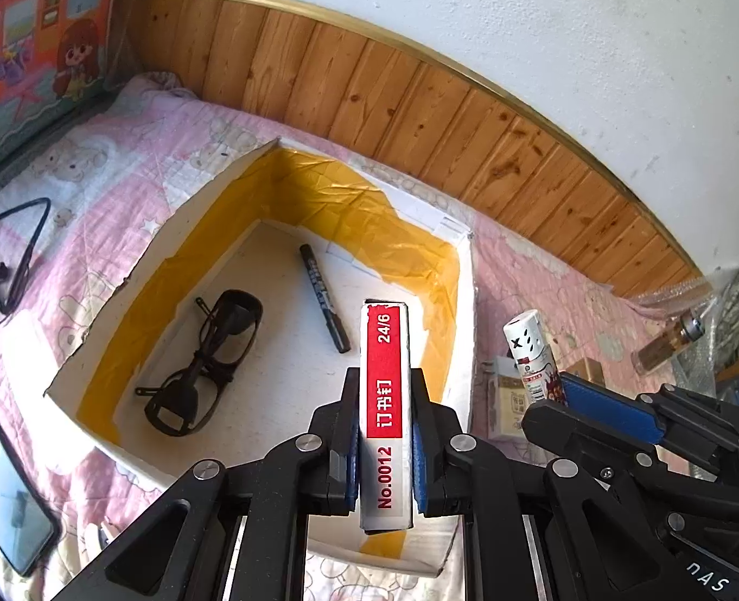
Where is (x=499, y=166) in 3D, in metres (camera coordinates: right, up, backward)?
(0.235, 0.241, -0.539)

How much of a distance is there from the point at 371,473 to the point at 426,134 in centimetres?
55.5

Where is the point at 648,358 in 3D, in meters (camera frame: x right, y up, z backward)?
(0.603, -0.132, -0.533)

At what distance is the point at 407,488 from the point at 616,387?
605 millimetres

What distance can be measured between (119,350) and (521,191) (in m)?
0.65

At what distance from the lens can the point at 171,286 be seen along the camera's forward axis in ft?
0.76

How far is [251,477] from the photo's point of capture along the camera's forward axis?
72 mm

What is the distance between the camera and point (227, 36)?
1.329 ft

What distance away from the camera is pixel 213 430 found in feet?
0.78

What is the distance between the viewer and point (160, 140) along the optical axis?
39.6cm

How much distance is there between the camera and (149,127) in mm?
404

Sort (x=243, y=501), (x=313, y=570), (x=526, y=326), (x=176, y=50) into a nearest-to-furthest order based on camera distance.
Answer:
(x=243, y=501), (x=526, y=326), (x=313, y=570), (x=176, y=50)

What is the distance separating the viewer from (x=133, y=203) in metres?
0.32

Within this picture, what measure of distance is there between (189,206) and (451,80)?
17.51 inches

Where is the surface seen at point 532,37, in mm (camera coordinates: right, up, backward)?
(250, 409, -354)

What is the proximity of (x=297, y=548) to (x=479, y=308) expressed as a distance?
1.391 feet

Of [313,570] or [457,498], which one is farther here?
[313,570]

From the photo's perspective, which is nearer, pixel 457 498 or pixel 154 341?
pixel 457 498

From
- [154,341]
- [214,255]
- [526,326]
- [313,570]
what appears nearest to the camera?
[526,326]

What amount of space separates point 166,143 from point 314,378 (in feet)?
1.35

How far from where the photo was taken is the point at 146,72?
16.69 inches

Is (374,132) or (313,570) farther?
(374,132)

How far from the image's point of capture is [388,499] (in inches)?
3.21
